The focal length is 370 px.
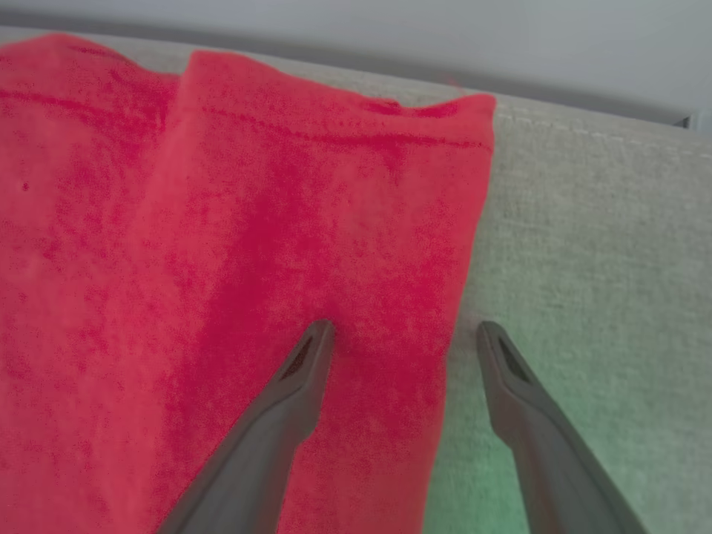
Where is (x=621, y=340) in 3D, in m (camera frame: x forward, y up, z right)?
(0.120, -0.026, 0.094)

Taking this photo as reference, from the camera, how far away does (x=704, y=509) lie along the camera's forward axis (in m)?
0.114

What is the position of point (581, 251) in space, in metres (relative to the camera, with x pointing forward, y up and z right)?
(0.124, 0.006, 0.081)

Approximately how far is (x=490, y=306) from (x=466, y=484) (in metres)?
0.061

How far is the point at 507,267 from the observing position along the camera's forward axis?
12.8 centimetres

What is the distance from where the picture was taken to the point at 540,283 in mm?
126

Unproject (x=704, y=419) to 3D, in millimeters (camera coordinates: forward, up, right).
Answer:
(117, -56, 127)

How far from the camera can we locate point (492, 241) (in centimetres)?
12.8

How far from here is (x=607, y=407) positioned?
0.118m

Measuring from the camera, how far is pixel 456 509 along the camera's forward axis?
0.389ft

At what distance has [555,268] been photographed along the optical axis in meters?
0.126

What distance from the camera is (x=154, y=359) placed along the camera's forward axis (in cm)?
13.3

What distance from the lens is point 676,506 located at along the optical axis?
0.115 metres
